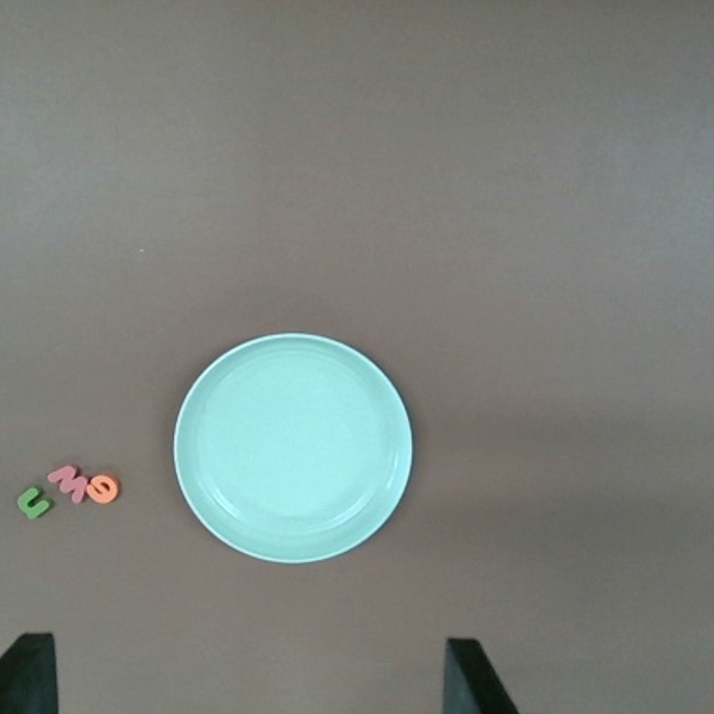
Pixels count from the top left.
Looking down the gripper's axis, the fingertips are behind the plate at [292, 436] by 16.0 inches.
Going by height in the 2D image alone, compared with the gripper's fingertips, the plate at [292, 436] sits higher.
